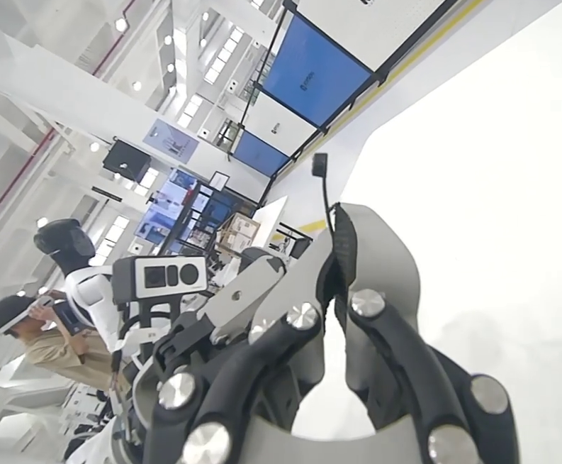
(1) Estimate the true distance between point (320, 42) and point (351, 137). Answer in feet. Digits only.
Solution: 2.9
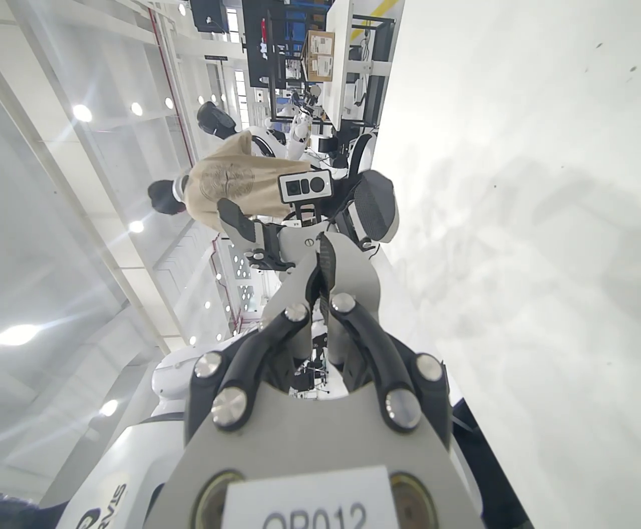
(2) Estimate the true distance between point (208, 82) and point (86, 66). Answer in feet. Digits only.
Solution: 7.5
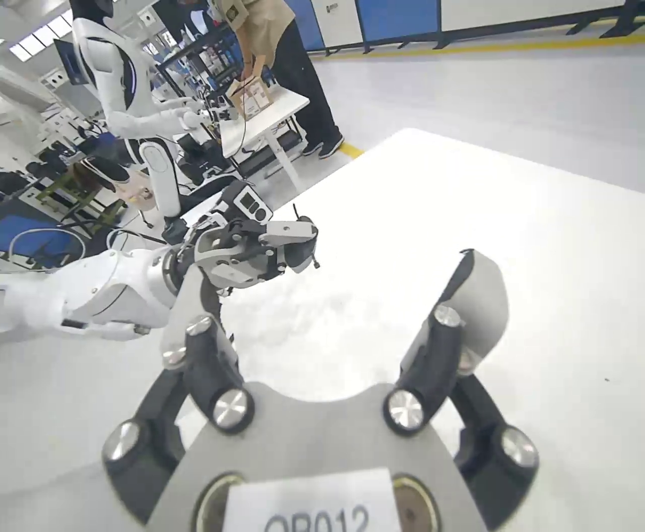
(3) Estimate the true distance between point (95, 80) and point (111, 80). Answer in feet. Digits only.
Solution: 0.2
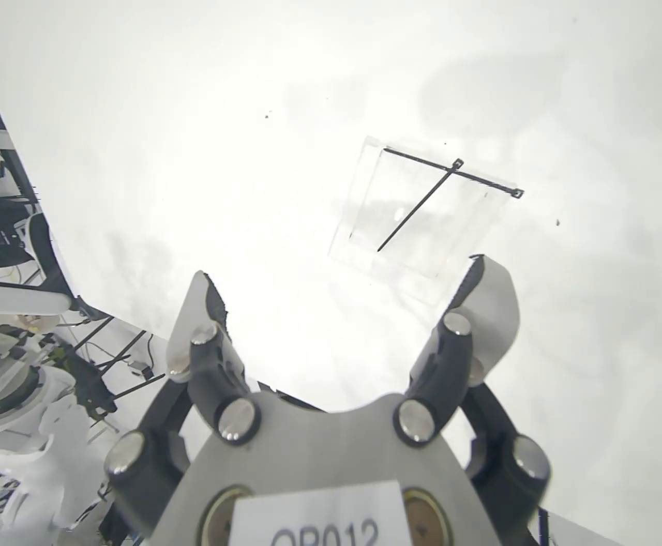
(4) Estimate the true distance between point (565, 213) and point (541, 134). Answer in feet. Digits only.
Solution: 0.2
